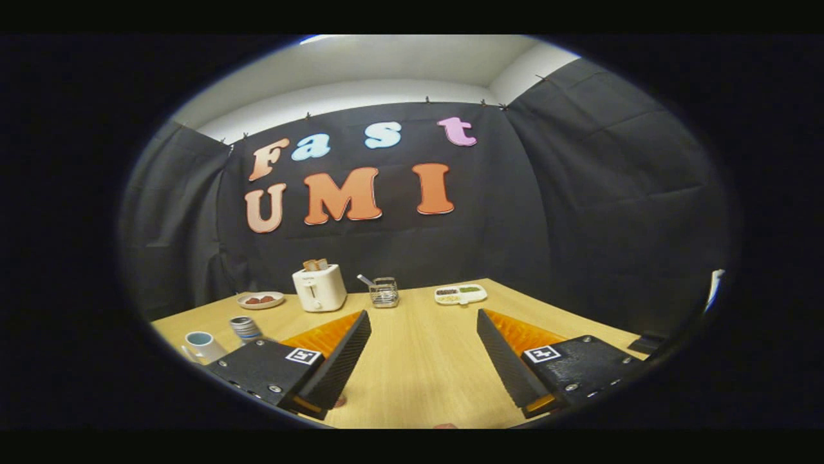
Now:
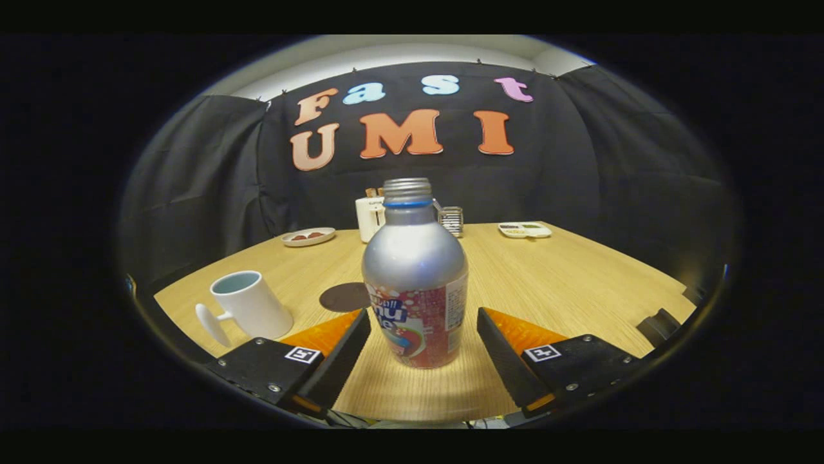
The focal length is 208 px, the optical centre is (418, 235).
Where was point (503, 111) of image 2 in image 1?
[443, 161]
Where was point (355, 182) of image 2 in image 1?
[303, 248]
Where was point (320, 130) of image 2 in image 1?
[270, 190]
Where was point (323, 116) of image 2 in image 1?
[274, 172]
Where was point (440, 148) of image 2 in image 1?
[378, 213]
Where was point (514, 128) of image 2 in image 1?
[453, 181]
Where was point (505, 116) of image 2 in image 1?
[444, 167]
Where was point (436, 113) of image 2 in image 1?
[375, 172]
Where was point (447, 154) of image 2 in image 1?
[386, 218]
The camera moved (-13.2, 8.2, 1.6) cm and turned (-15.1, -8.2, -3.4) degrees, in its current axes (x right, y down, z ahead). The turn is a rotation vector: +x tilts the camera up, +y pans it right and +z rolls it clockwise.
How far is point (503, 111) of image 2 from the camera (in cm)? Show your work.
Same point in image 1: (443, 161)
Lens distortion: too large to triangulate
Estimated depth ≈ 76.0 cm
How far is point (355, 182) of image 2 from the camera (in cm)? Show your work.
Same point in image 1: (303, 248)
Lens distortion: too large to triangulate
Estimated depth ≈ 90.9 cm
